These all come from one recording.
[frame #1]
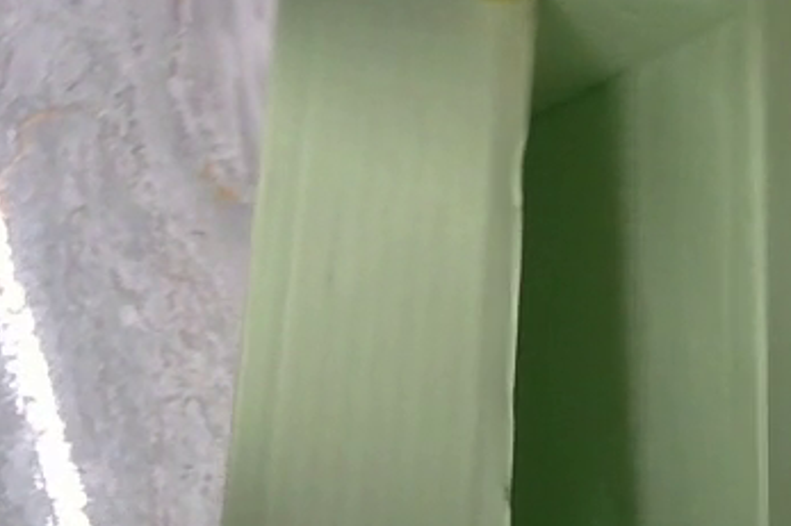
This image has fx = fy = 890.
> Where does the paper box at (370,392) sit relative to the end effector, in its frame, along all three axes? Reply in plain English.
To get to the paper box at (370,392): 0.7 cm to the left, 0.1 cm up and 2.1 cm forward.
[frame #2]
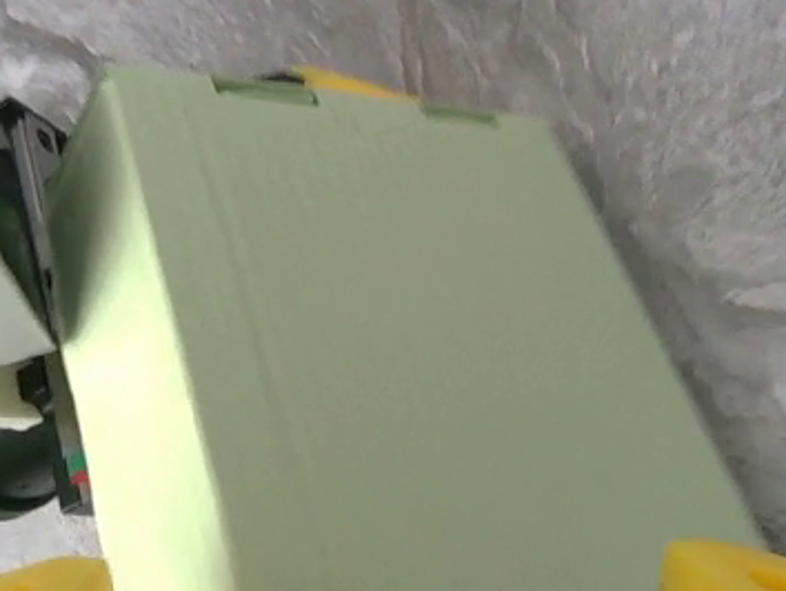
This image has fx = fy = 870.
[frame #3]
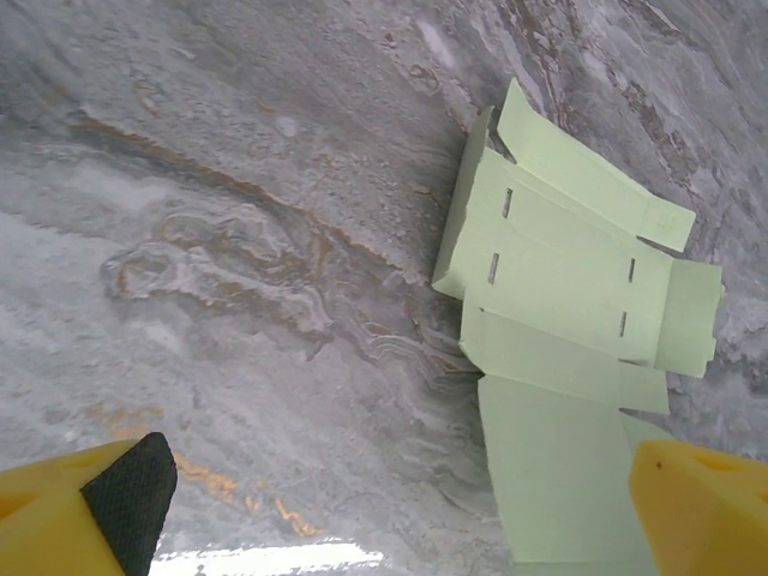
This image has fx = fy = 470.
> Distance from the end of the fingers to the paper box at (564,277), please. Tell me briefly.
About 27.9 cm straight-line.
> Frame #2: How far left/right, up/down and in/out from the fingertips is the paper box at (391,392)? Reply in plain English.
About 0.2 cm to the right, 0.3 cm up and 3.3 cm forward.
